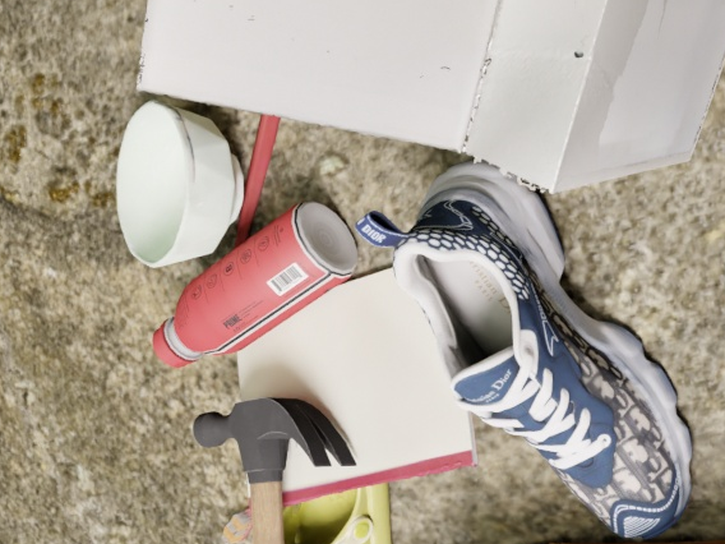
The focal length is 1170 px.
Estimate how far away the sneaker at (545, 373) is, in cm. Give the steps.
Opposite edges: (430, 185), (671, 526)
True size across the view: about 25.7 cm
Apparent size = sqrt((671 - 430)^2 + (526 - 185)^2) = 418 px
Distance = focal length * true size / apparent size = 1170 * 25.7 / 418 = 71.9 cm
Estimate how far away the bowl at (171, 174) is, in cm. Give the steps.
Opposite edges: (158, 101), (158, 267)
True size across the view: about 12.1 cm
Apparent size = 267 - 101 = 166 px
Distance = focal length * true size / apparent size = 1170 * 12.1 / 166 = 85.3 cm
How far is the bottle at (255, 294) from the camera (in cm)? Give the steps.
Opposite edges: (156, 355), (349, 227)
True size across the view: about 16.8 cm
Apparent size = sqrt((349 - 156)^2 + (355 - 227)^2) = 232 px
Distance = focal length * true size / apparent size = 1170 * 16.8 / 232 = 84.7 cm
